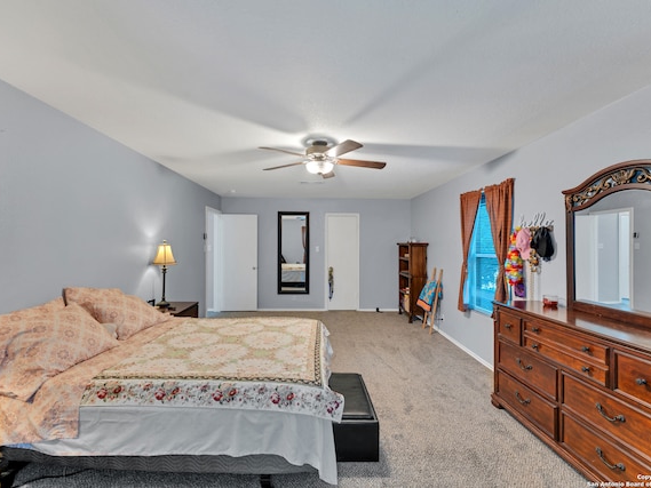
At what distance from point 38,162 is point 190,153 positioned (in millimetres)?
1347

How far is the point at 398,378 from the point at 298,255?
381cm

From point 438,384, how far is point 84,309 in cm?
324

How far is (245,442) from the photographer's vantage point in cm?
168

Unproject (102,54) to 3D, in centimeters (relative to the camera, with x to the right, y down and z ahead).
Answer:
(-117, -100, 161)

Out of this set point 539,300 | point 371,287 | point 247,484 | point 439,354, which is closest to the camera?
point 247,484

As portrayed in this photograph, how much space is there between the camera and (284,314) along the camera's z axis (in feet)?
19.9

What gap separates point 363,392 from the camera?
2.27m

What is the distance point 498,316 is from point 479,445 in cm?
107

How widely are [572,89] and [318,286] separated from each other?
5.15m

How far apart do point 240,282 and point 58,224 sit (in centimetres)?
400

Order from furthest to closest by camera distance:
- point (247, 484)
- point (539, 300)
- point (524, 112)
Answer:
point (539, 300) > point (524, 112) > point (247, 484)

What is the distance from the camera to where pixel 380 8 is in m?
1.33

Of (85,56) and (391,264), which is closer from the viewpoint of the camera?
(85,56)

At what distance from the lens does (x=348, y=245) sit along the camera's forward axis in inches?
258

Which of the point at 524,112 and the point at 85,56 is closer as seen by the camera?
the point at 85,56

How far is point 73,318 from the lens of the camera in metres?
2.02

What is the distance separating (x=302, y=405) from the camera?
1.68 m

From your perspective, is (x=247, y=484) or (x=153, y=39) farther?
(x=247, y=484)

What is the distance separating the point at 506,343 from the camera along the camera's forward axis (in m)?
2.65

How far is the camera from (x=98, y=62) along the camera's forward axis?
1.68 meters

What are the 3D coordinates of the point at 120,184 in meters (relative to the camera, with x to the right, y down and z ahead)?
(-2.07, -0.60, 3.09)

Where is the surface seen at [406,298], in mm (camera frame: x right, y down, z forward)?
(1523, 1032, 5853)
